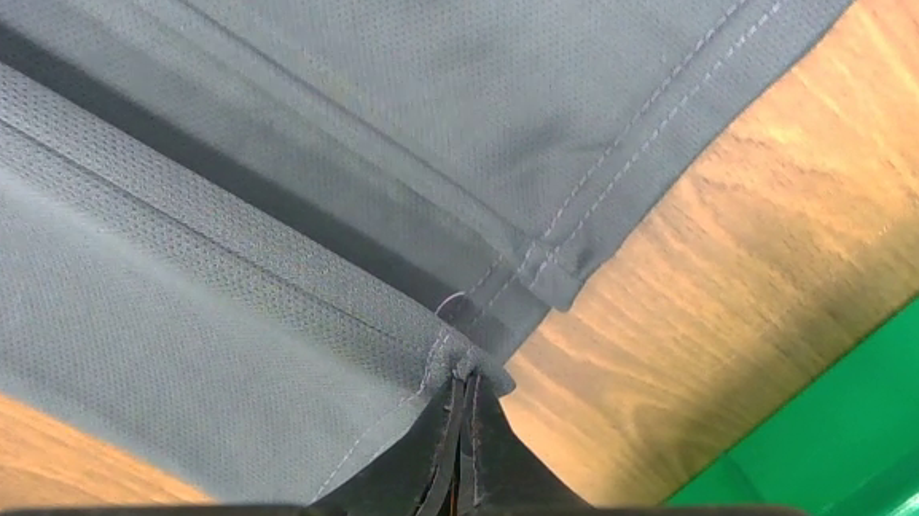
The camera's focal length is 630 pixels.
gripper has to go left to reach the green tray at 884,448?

no

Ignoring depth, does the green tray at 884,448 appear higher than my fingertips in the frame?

no

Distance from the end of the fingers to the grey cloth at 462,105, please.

68 millimetres

